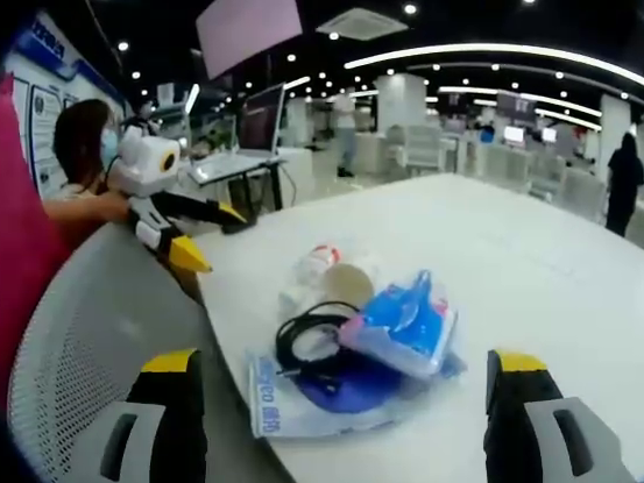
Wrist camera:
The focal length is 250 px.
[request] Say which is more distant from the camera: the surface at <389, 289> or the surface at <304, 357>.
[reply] The surface at <389, 289>.
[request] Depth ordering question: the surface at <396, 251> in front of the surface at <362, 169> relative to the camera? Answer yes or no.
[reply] Yes.
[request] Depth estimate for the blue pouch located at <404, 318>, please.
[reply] 22.6 cm.
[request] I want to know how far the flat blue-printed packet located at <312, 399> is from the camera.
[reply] 20.0 cm.
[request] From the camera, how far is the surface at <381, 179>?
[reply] 404.7 cm.
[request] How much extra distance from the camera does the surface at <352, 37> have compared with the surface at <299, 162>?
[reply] 71.0 cm.
